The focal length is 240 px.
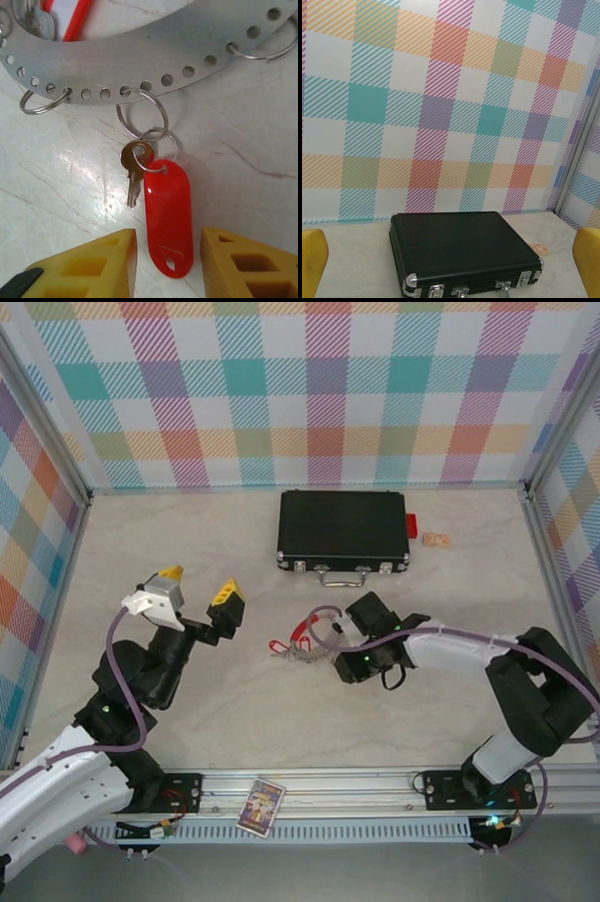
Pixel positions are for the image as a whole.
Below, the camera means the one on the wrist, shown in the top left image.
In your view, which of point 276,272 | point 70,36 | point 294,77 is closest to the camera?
point 276,272

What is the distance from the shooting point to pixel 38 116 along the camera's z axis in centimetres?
11.7

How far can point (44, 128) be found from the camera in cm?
11.7

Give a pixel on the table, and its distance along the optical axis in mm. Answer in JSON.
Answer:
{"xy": [291, 187], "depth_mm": 87}

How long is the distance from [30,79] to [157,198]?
0.241 ft

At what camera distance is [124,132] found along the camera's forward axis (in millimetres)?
105

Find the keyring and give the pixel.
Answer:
(168, 223)

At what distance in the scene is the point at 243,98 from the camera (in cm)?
8.9

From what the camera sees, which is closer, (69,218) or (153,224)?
(153,224)

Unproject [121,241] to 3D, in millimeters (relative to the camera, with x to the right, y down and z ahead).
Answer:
(-9, 30, 79)

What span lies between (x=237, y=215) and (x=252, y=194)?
10mm

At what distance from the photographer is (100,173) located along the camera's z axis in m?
0.111

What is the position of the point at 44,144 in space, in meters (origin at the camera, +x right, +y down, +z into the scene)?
(-0.049, -0.002, 0.118)

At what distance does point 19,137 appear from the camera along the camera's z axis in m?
0.122

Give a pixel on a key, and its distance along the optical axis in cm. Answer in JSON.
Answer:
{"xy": [134, 163], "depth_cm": 10.1}

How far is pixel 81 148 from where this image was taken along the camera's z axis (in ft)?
0.368

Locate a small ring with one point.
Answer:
(145, 115)

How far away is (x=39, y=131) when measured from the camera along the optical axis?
0.387 feet

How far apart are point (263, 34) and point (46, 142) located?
0.336 ft

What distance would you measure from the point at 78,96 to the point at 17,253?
0.300 ft

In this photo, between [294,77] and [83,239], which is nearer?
[294,77]
